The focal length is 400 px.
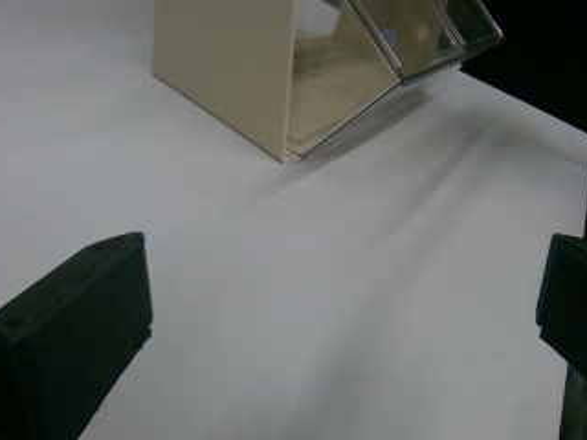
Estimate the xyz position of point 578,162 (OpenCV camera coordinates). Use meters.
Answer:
(0.306, -0.062, 0.413)

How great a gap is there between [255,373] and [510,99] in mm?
507

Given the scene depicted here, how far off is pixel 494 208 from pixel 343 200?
127mm

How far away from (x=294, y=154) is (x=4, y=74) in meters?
0.183

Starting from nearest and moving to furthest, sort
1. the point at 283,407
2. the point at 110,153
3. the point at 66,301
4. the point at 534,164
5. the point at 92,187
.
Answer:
the point at 66,301
the point at 283,407
the point at 92,187
the point at 110,153
the point at 534,164

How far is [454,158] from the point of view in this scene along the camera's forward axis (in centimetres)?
33.6

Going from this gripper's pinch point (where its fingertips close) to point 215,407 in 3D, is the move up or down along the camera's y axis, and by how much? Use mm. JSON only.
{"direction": "down", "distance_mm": 59}

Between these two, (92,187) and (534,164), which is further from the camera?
(534,164)

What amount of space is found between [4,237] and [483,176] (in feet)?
1.060

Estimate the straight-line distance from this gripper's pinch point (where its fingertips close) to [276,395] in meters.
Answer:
0.072

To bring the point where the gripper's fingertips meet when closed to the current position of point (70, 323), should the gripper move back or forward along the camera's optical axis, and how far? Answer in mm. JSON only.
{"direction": "back", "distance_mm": 45}

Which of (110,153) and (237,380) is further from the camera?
(110,153)

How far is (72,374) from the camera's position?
69mm

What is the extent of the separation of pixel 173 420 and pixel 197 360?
0.023 meters

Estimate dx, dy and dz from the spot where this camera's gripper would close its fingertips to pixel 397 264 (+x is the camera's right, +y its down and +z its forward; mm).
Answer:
(44, 18, 107)

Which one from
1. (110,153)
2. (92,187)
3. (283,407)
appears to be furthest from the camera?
(110,153)

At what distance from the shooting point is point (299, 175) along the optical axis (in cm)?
25.6

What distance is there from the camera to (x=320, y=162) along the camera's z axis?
0.273 m

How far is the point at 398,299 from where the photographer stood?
20.2cm

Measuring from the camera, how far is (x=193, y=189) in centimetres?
21.9

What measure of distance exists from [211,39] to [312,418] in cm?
22.2

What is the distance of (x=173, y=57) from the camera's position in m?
0.277

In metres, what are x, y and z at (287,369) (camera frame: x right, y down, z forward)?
(-0.002, 0.060, 0.159)

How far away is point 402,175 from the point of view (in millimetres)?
292

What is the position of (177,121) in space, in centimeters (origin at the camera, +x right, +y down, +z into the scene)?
(-7.5, -6.4, 26.1)

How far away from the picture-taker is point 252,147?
264 mm

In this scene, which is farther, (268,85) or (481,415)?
(268,85)
